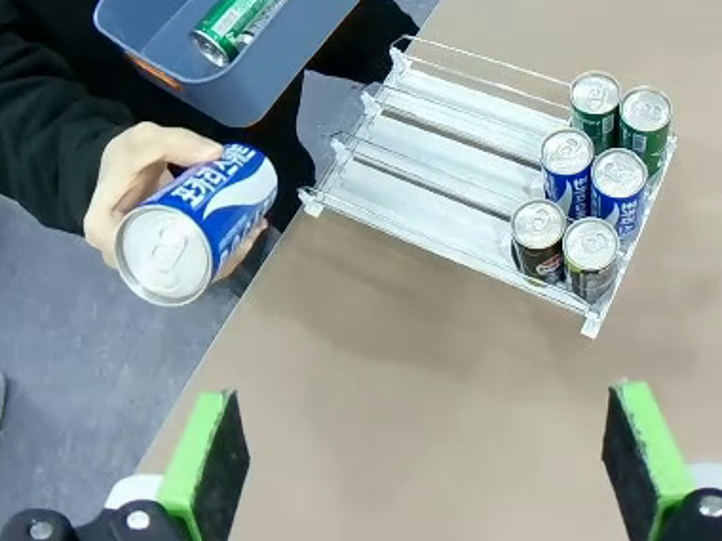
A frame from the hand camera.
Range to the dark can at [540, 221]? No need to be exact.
25 inches
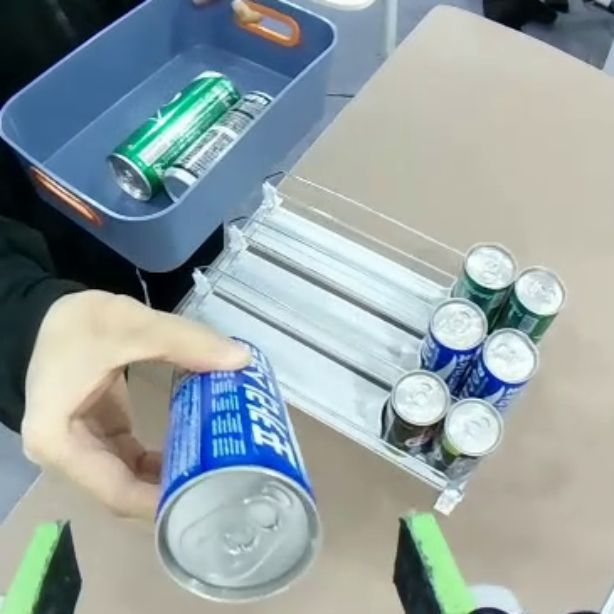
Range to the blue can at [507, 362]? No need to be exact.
20 inches
